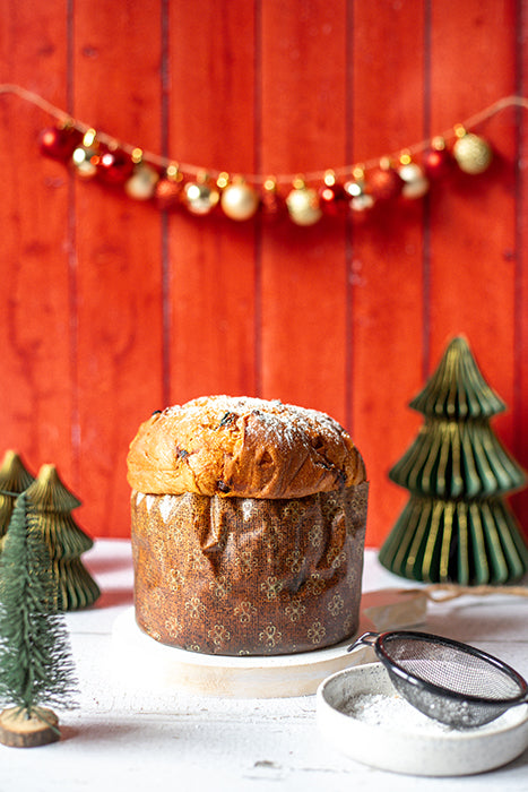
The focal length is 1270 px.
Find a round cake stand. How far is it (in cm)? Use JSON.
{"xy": [225, 669], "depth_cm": 91.2}
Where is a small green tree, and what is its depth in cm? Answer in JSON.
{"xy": [62, 540], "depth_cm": 110.2}
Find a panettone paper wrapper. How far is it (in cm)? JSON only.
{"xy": [249, 570], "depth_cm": 91.9}
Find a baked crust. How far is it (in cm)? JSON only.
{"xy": [242, 450], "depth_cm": 91.4}
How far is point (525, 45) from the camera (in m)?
1.29
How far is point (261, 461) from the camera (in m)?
0.92
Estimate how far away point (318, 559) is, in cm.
93.7
